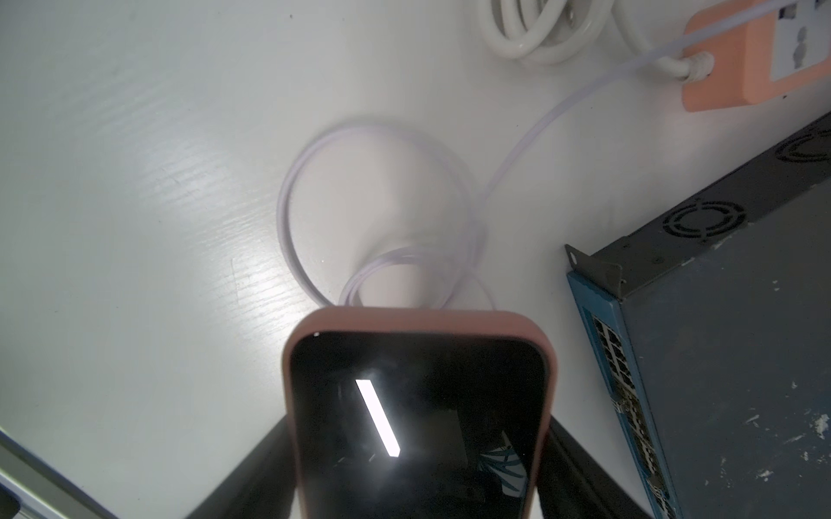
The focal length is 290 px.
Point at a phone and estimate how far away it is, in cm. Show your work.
Pixel: (418, 404)
Opposite edges: (286, 412), (550, 412)
Size in pixels = 550 - 286 = 264 px
True size ≈ 7.3 cm
Depth = focal length × true size / size in pixels = 290 × 7.3 / 264 = 8.0 cm
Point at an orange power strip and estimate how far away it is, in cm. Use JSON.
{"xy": [742, 58], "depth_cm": 14.4}
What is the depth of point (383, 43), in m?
0.143
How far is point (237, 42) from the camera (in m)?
0.135
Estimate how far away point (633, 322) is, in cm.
17.1
